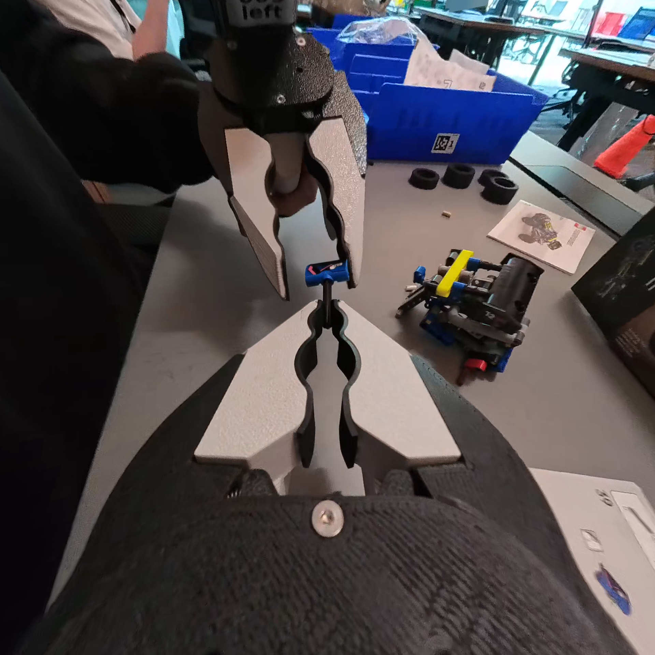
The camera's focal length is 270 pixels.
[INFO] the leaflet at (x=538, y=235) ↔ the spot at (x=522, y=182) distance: 174 mm.
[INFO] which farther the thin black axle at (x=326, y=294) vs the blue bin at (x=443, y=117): The blue bin.
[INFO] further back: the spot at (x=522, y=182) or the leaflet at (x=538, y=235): The spot at (x=522, y=182).
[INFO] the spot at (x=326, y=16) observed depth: 1206 mm.
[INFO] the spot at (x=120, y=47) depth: 820 mm.
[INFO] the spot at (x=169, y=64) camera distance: 228 mm.
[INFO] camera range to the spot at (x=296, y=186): 214 mm.
